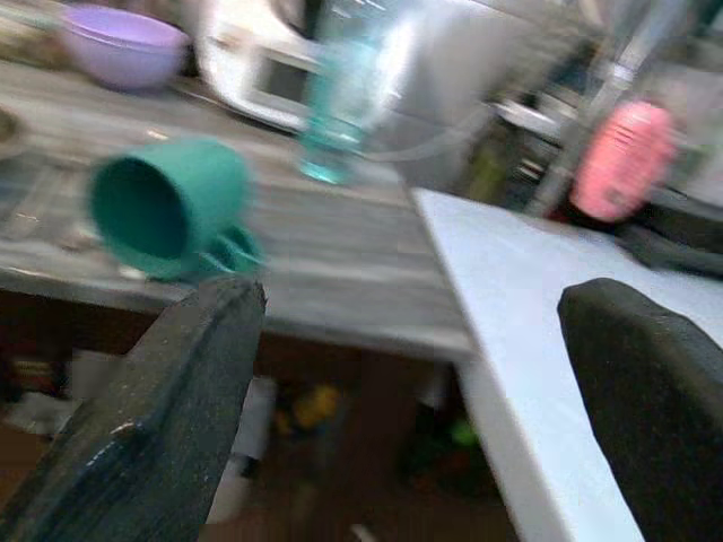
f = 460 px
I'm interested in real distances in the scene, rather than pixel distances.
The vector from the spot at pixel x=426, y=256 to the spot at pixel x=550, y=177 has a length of 32 centimeters.
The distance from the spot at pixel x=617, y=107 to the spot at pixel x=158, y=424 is 70 centimeters.
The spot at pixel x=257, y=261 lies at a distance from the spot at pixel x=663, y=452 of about 30 centimeters.
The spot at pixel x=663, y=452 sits 7 centimeters from the camera.
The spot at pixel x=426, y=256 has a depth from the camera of 46 centimeters.
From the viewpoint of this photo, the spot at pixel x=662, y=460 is 7 centimeters away.
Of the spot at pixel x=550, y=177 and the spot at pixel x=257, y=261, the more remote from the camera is the spot at pixel x=550, y=177.
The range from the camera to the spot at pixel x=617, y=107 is 61 centimeters.
